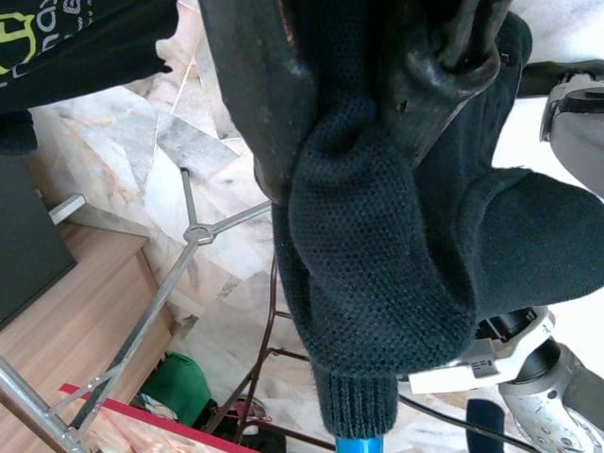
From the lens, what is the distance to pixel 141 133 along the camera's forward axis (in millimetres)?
1079

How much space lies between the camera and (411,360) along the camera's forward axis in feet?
0.203

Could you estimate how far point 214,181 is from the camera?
1126 mm

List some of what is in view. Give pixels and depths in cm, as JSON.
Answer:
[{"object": "knit", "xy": [377, 245], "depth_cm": 6.4}]

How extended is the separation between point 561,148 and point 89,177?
1.289 m

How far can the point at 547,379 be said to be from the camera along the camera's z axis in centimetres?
27.4

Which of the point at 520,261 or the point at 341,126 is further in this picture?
the point at 520,261

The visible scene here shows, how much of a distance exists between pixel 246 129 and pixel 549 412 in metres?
0.327

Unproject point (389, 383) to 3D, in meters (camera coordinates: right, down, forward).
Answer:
(0.017, 0.030, 0.075)

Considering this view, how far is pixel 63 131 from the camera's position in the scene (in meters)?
1.137

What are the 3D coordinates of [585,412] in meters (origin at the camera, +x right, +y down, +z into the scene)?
(0.205, 0.131, 0.268)

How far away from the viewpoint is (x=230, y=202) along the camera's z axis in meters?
1.161

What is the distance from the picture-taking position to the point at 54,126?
113.6cm

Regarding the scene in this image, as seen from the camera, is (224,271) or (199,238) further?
(224,271)

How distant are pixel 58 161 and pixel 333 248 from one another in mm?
1423

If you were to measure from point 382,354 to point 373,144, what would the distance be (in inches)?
1.39

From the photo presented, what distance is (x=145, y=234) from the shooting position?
4.388 feet

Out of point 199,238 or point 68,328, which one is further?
point 68,328
